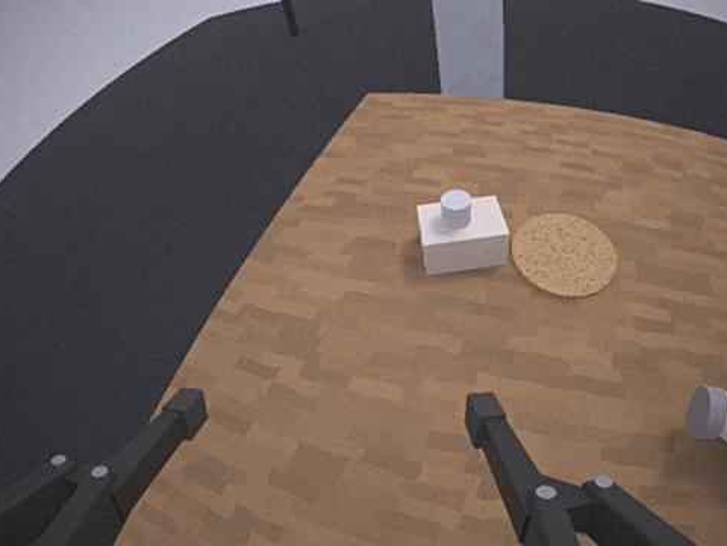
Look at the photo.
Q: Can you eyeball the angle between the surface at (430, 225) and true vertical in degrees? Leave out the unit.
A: 90
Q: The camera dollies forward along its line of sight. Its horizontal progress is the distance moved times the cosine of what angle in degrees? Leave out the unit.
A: 49
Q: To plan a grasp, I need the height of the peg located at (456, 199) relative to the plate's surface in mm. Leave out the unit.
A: 19
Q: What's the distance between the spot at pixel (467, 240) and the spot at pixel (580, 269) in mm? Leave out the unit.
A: 92
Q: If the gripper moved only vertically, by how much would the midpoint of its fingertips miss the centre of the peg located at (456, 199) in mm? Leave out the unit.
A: 180
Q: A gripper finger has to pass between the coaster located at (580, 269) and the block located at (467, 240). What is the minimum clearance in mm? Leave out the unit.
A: 6
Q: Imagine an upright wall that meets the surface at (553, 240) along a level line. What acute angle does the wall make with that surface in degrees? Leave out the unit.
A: 90
